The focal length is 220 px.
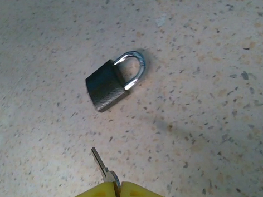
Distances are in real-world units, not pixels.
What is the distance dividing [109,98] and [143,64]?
3.5cm

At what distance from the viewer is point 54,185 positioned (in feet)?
0.60

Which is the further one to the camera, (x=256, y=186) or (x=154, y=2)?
(x=154, y=2)

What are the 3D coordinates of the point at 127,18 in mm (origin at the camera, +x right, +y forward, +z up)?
(-4, 185, 66)

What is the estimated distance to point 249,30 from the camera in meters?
0.13

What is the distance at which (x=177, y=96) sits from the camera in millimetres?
145

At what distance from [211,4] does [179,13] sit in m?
0.02

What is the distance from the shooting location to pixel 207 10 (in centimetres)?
14.9

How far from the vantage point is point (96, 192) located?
0.08m

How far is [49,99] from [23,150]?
6.1cm

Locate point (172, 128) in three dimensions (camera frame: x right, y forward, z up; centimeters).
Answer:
(2.6, 14.1, -1.9)

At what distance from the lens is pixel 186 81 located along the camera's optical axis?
0.14 m

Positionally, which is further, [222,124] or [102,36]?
[102,36]

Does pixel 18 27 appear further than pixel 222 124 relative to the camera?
Yes

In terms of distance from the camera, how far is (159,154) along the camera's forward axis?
0.462 feet

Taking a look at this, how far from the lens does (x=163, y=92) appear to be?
0.15 metres

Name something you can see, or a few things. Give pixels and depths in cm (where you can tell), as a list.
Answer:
- dark padlock (112, 84): 16.1 cm
- key (102, 166)
